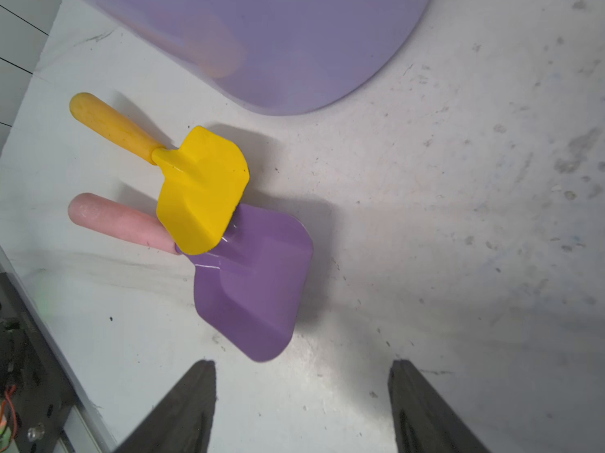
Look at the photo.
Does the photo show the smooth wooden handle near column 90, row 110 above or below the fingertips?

above

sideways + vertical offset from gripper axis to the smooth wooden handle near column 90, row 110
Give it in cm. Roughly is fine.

left by 18, up by 6

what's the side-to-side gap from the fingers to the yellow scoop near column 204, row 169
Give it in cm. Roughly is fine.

left by 7

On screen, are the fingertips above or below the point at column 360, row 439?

above

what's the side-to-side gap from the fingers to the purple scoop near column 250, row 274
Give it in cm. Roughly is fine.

left by 3

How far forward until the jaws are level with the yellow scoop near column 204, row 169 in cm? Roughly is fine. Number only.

12

